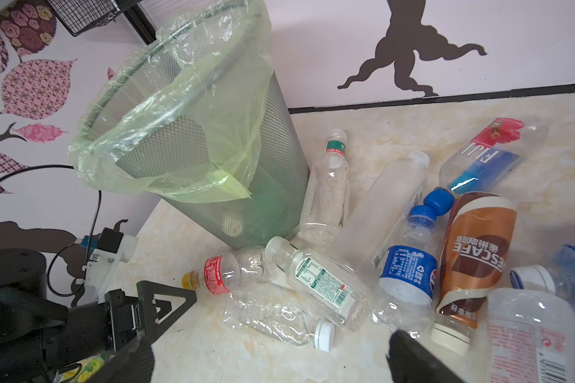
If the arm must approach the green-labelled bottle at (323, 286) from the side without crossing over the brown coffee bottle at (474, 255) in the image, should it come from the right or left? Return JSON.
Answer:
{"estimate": "left"}
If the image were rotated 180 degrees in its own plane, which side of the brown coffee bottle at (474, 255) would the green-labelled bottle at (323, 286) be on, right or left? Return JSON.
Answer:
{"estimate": "right"}
